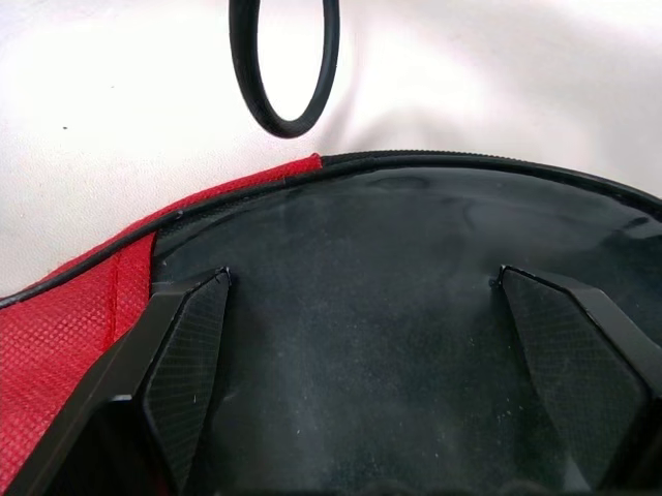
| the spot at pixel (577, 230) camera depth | 11cm |
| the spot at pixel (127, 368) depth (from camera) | 6cm |
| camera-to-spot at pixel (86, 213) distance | 12cm |
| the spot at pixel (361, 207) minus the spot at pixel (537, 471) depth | 3cm |
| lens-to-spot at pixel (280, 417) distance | 9cm |
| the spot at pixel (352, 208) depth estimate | 11cm |
